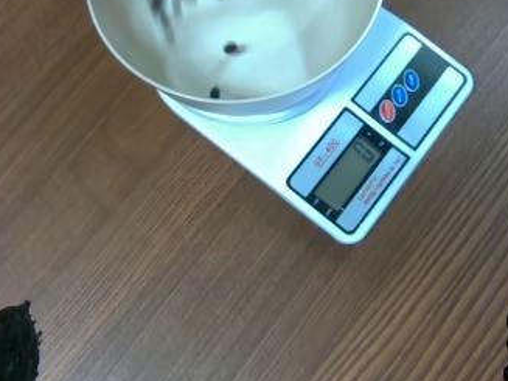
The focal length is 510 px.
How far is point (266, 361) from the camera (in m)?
0.32
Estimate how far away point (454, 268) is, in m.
0.34
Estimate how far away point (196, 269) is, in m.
0.34
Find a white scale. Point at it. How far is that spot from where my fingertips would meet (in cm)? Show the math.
Where the fingertips would meet: pixel (277, 337), depth ≈ 9.5 cm
White scale: pixel (334, 151), depth ≈ 33.5 cm
Ahead = object depth − fingertip depth = 33.5 − 9.5 = 24.0 cm
Right of the fingertips ≈ 3.6 cm
Down from the fingertips ≈ -3.8 cm
Total distance = √(ahead² + right² + down²) = √(24.0² + 3.6² + (-3.8)²) = 24.6 cm
